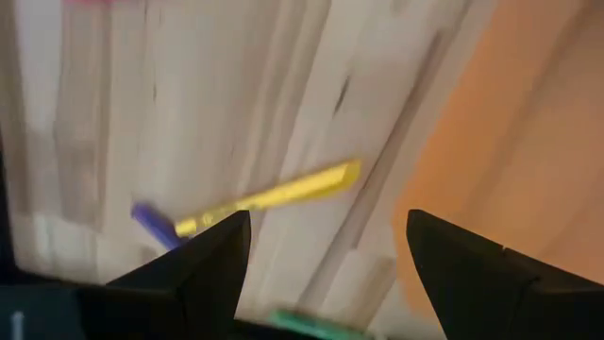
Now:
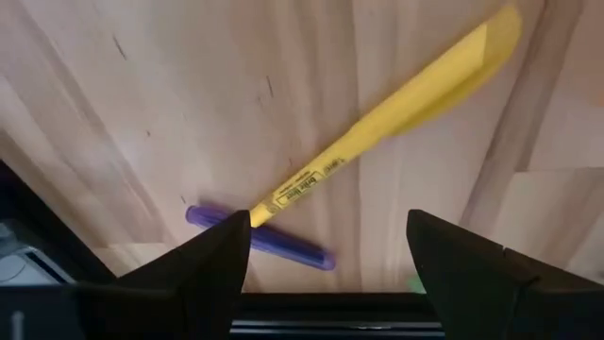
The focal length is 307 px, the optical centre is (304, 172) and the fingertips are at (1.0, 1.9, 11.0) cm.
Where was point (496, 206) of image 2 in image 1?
[335, 270]
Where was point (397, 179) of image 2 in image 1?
[284, 233]
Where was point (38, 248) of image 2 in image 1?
out of view
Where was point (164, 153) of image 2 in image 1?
[140, 159]
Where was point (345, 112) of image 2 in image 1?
[270, 177]
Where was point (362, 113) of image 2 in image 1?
[279, 183]
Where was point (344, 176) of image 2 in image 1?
[254, 218]
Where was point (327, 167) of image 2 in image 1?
[247, 207]
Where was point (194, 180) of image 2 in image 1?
[150, 186]
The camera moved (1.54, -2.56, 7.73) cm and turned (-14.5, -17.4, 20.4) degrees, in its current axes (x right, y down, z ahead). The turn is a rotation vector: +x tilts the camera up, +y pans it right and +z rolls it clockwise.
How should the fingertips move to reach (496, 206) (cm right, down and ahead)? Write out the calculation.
Match in image 1: (335, 270)
Lens distortion: small
With the camera's turn undone = (335, 270) rotated by (14.5, 17.4, -20.4) degrees = (451, 161)
Parallax in x = 451 - 496 = -45 px
Pixels from centre = 451 - 304 = 147 px
Depth = (focal length × move right - pixels from centre × move ahead) / parallax = (307 × 1.54 - 147 × 7.73) / (-45) = (472.78 - 1136.31) / (-45) = -663.53 / (-45) = 14.7 cm
Right of the camera = (x - centre x) × depth / focal length = (496 - 304) × 14.7 / 307 = 9.2 cm
Down from the camera = (y - centre y) × depth / focal length = (206 - 172) × 14.7 / 307 = 1.6 cm
Offset = (right, down, depth) - fingertips = (9.2, 1.6, 14.7) - (1.0, 1.9, 11.0) = (8.2, -0.3, 3.7) cm
Would closing now pinch that exact spot? no
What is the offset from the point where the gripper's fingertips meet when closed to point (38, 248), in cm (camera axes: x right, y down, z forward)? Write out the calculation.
Match in image 1: out of view, so can't triangulate
Depth by eye ≈ 16.9 cm
Right of the camera ≈ -14.9 cm
Down from the camera ≈ 4.3 cm
Offset = (right, down, depth) - fingertips = (-14.9, 4.3, 16.9) - (1.0, 1.9, 11.0) = (-15.9, 2.4, 5.9) cm
Would closing now pinch that exact spot? no
